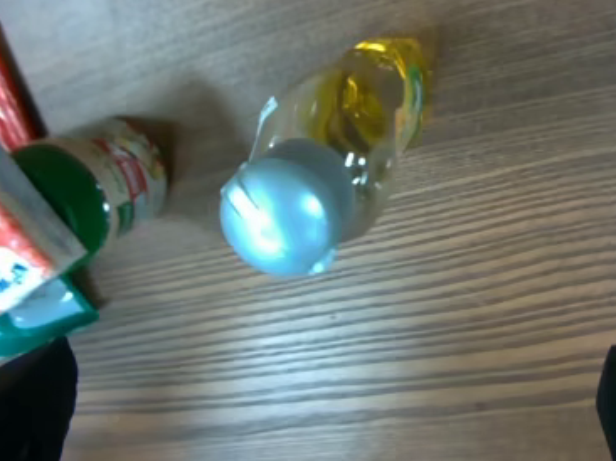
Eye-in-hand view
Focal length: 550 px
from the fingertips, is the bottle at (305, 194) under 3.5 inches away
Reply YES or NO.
YES.
